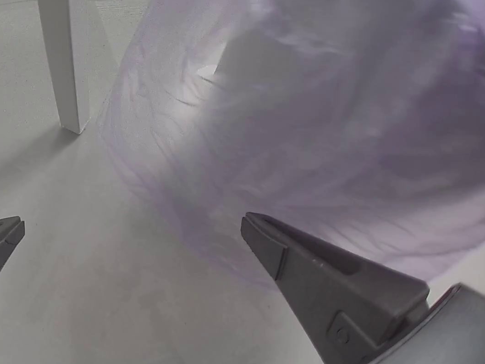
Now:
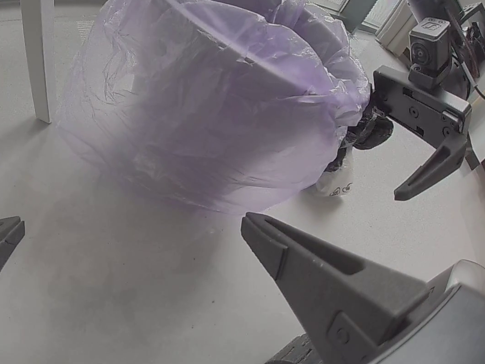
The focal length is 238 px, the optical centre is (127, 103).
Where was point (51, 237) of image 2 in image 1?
[89, 288]
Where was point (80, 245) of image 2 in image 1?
[128, 297]
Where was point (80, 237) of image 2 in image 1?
[128, 286]
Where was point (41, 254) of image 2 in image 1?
[78, 310]
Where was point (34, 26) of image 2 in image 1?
out of view
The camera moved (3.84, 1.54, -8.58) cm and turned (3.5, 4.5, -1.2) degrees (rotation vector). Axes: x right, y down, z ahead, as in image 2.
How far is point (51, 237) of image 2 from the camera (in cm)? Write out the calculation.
Same point in image 1: (89, 288)
Lens distortion: too large to triangulate
Estimated depth ≈ 24.7 cm
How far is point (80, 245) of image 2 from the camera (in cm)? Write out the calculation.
Same point in image 1: (128, 297)
Lens distortion: too large to triangulate
Estimated depth ≈ 24.8 cm
